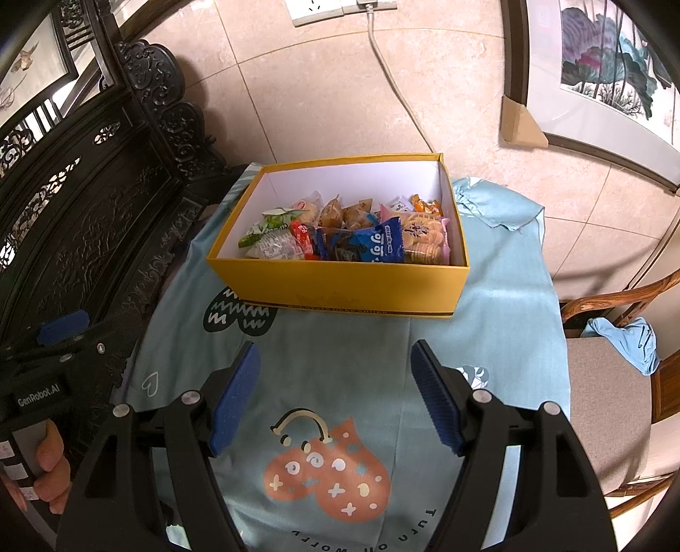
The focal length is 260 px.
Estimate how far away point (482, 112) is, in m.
0.352
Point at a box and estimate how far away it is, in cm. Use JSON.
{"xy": [376, 288], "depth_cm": 30.3}
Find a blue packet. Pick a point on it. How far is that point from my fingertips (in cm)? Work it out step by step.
Where the fingertips would meet: at (339, 350), depth ≈ 12.9 cm
Blue packet: at (381, 244), depth ≈ 30.5 cm
Forward = object depth − fingertip depth = 30.5 − 12.9 = 17.6 cm
Right of the fingertips ≈ 5.1 cm
Down from the fingertips ≈ -7.7 cm
Distance = √(forward² + right² + down²) = √(17.6² + 5.1² + (-7.7)²) = 19.9 cm
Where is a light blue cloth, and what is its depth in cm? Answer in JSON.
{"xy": [341, 367], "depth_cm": 33.4}
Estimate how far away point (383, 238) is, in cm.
30.6
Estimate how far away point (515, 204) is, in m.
0.406
